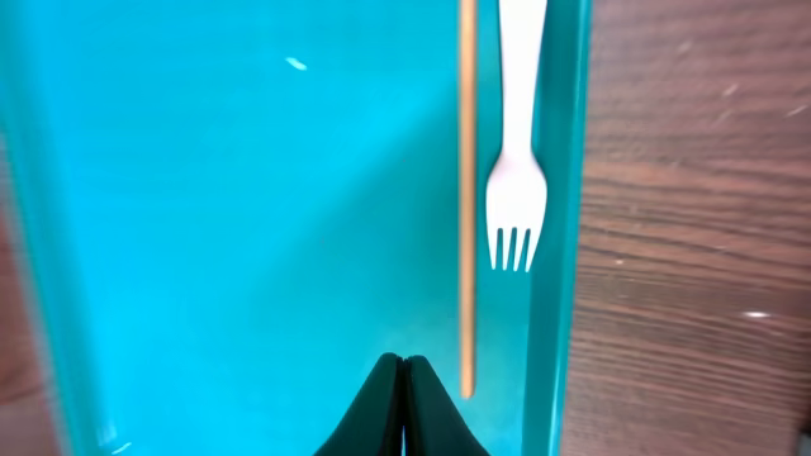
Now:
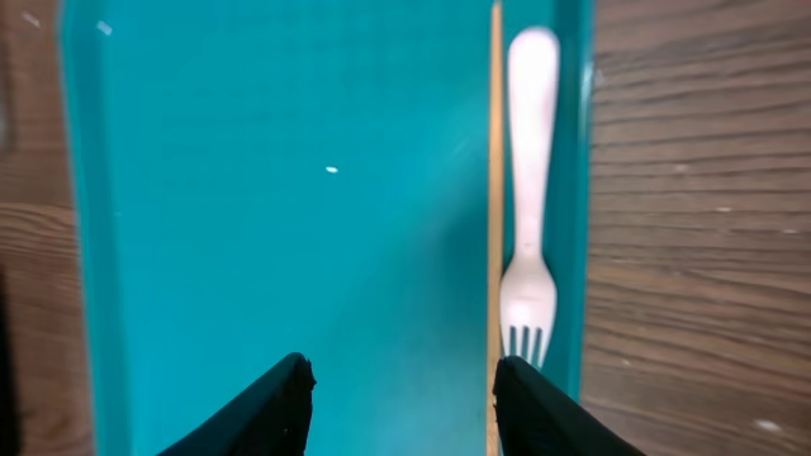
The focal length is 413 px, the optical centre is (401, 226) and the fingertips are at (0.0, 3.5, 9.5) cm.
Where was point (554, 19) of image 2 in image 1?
out of view
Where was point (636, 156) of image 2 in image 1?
[638, 36]
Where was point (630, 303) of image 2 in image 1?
[625, 199]
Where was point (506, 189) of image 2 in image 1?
[491, 78]
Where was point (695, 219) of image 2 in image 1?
[696, 105]
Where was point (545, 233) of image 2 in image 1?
[536, 127]
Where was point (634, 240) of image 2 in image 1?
[631, 131]
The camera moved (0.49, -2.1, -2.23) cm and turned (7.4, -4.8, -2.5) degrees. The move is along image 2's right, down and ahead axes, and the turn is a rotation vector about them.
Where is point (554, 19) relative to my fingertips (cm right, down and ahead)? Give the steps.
Same point in image 1: out of view, so can't triangulate
Depth ≈ 18.7 cm
Right of the camera = (x - centre x) * depth / focal length = (554 - 401) * 18.7 / 413 = 6.9 cm
Down from the camera = (y - centre y) * depth / focal length = (19 - 226) * 18.7 / 413 = -9.4 cm
Offset = (right, down, depth) - fingertips = (6.9, -9.4, 18.7) - (0.0, 3.5, 9.5) = (6.9, -12.9, 9.2) cm
Between the fingers? no
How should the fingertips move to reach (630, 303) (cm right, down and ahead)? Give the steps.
Same point in image 1: (625, 199)
Lens distortion: small
Corrected for the turn = (625, 199) rotated by (-7.4, 4.8, 2.5) degrees = (672, 264)
Shift in x = 672 - 630 = 42 px
Pixels from centre = 672 - 401 = 271 px
Depth = (focal length * move right - pixels from centre * move ahead) / shift = (413 * 0.49 - 271 * (-2.23)) / 42 = (202.37 - (-604.33)) / 42 = 806.7 / 42 = 19.2 cm
Right of the camera = (x - centre x) * depth / focal length = (630 - 401) * 19.2 / 413 = 10.6 cm
Down from the camera = (y - centre y) * depth / focal length = (303 - 226) * 19.2 / 413 = 3.6 cm
Offset = (right, down, depth) - fingertips = (10.6, 3.6, 19.2) - (0.0, 3.5, 9.5) = (10.6, 0.1, 9.7) cm
Between the fingers? no
